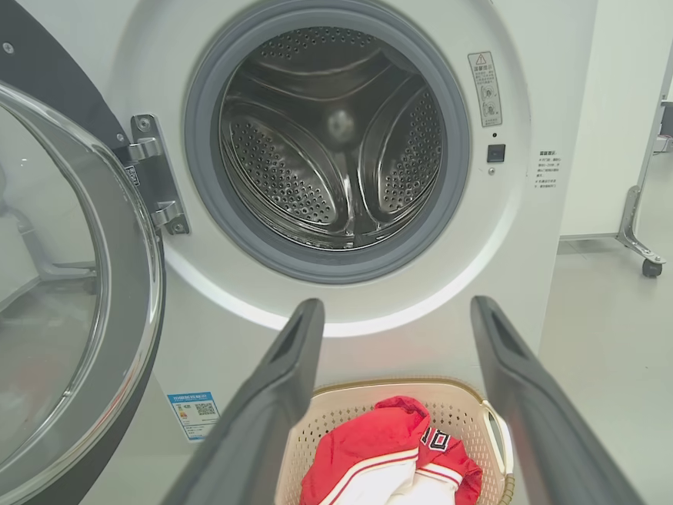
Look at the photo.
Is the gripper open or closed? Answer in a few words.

Open, with its fingers apart.

Tell me how far into the scene the perforated steel drum at 333,149 sits, measured from the camera. Tell me briefly.

I'd say 514 mm.

Determine the distance from the perforated steel drum at 333,149 to pixel 334,376. Tell me briefly.

My estimate is 338 mm.

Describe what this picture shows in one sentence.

A gripper with two grey fingers faces a white front-loading washing machine with its round door open and its metal drum empty, with a light-coloured basket of red and white clothing in front of it.

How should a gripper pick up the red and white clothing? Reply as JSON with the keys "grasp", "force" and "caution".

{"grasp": "pinch a raised fold of the fabric from above", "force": "gentle but firm enough that the cloth does not slip", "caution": "lift it clear of the basket rim so it does not snag"}

